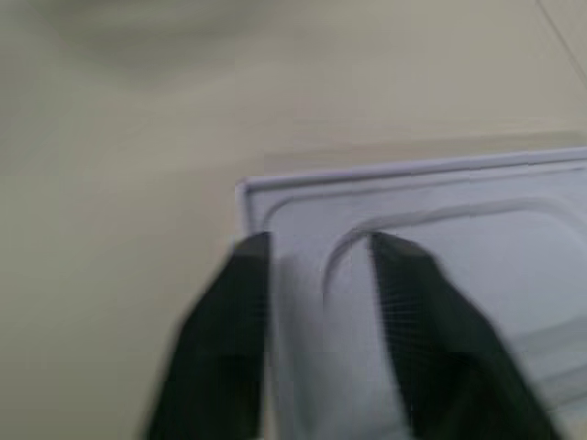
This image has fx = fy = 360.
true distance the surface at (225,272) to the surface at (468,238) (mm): 92
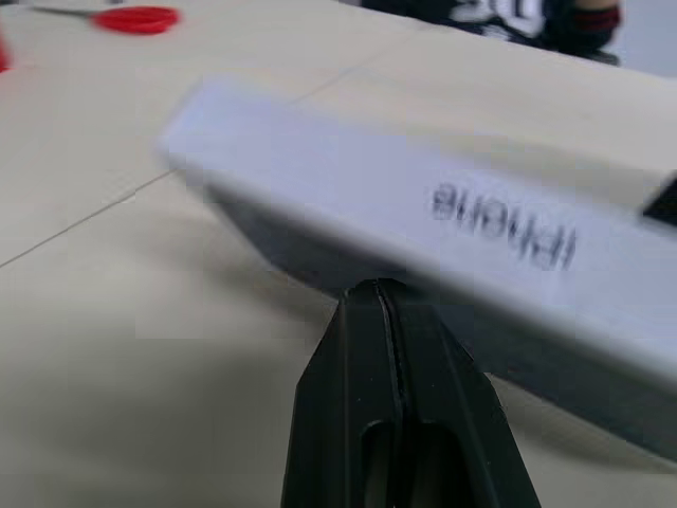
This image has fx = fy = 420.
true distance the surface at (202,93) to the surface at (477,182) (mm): 69
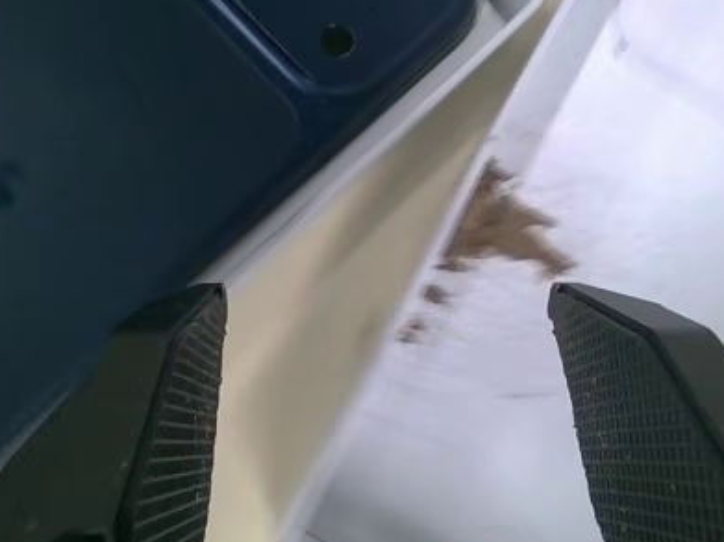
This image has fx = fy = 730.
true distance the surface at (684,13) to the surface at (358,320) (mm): 134
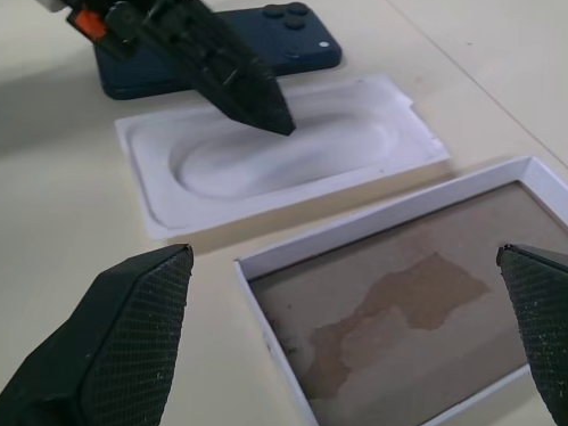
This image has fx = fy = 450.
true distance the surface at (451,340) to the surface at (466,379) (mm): 19
